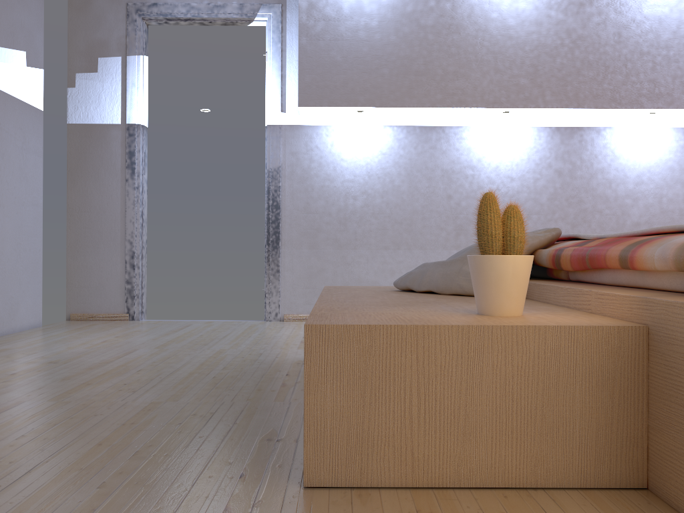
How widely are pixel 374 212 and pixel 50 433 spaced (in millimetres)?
2772

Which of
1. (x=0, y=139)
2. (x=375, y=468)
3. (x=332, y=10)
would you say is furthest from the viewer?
(x=332, y=10)

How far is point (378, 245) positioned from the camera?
155 inches

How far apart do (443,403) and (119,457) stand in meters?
0.70

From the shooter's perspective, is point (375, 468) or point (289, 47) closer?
point (375, 468)

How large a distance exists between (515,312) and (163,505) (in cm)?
79

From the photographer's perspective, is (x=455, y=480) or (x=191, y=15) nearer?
(x=455, y=480)

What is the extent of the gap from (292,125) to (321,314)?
113 inches

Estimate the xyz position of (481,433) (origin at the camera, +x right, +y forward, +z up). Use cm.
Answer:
(26, 110, -33)

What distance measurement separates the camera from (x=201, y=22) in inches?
157

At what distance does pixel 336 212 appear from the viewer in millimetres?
3946

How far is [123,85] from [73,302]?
1.48 meters

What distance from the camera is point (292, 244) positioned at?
12.9 ft

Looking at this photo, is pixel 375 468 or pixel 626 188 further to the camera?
pixel 626 188

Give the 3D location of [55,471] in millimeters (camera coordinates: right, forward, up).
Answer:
(-572, 1185, -429)

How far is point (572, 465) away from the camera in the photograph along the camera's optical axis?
1105mm

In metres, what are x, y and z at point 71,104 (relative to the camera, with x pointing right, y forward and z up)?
(-1.80, 3.94, 1.01)

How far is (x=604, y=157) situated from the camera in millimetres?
3951

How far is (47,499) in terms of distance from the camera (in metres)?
1.05

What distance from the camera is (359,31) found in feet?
12.2

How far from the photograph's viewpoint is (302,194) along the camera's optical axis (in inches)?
155

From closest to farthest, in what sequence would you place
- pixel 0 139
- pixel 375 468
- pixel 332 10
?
pixel 375 468 → pixel 0 139 → pixel 332 10

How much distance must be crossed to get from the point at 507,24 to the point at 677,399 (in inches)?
128
